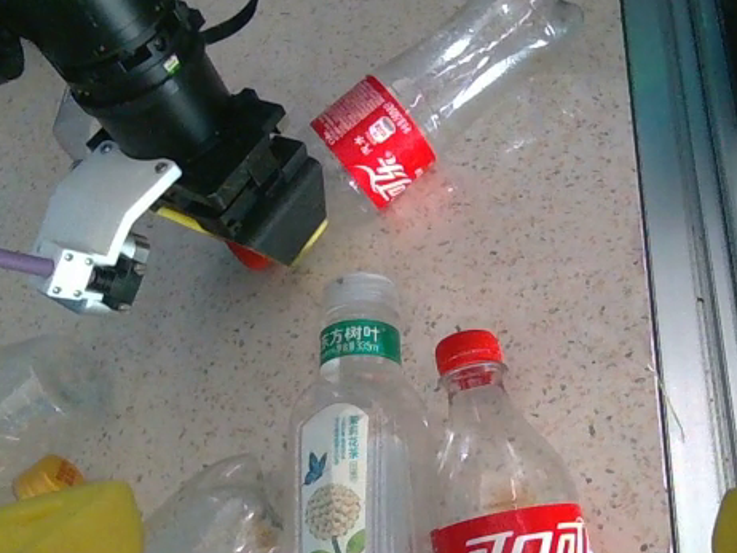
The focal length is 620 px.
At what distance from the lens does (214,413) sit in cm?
35.7

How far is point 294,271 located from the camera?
15.12 inches

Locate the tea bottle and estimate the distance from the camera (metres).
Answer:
[343, 502], 0.247 metres

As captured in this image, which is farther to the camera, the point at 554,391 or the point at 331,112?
the point at 331,112

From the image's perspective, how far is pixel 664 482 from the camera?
26.1cm

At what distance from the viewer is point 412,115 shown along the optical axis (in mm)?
357

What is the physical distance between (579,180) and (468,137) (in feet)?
0.253

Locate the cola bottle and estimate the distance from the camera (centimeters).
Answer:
(519, 550), 21.7 centimeters

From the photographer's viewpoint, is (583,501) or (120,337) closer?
(583,501)

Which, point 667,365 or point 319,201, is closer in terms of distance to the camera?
point 667,365

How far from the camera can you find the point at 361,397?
26.8 cm

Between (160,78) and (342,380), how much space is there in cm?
14.8

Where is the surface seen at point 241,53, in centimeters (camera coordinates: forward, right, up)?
(49.9, -9.9, 17.5)

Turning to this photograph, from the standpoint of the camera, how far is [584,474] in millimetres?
274

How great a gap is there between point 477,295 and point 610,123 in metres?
0.130

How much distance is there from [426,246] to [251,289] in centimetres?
11.3

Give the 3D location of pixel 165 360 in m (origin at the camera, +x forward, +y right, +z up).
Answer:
(0.387, -0.123, -0.052)

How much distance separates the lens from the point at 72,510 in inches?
3.24

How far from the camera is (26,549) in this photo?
2.84 inches
